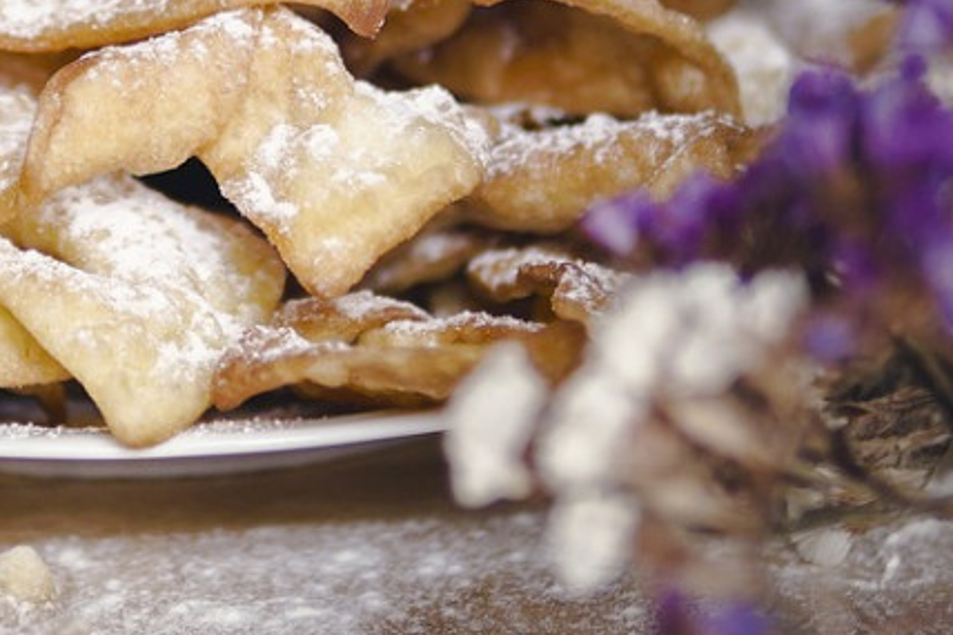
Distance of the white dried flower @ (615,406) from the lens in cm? 35.3 centimetres
